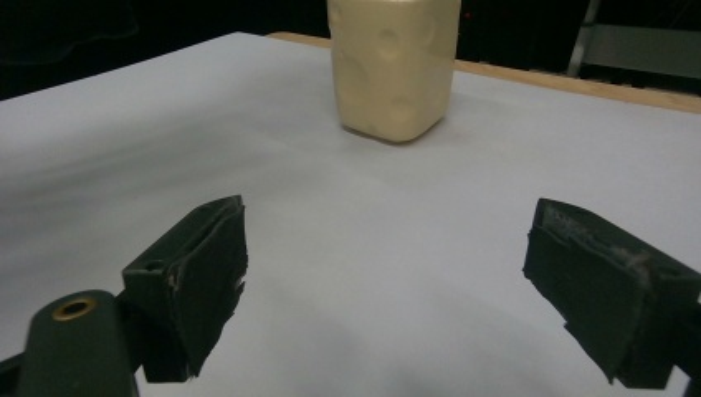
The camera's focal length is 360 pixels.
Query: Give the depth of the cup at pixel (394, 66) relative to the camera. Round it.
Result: 26 cm
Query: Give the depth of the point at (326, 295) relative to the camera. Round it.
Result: 19 cm
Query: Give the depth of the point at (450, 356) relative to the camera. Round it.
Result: 16 cm
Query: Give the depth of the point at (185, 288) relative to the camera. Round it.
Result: 7 cm
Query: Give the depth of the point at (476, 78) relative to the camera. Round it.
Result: 41 cm
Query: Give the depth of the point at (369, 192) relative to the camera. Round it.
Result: 25 cm
